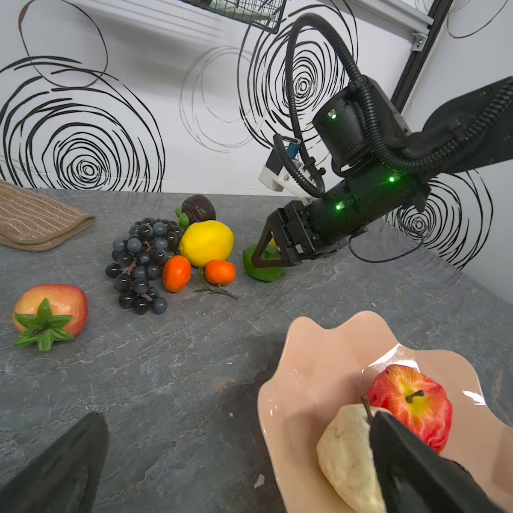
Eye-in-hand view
To keep the red apple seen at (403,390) in view, which half of the photo should you cover, the right or left?
left
Should the operator aim the camera further left or right to push the red apple out of the frame sooner?
left
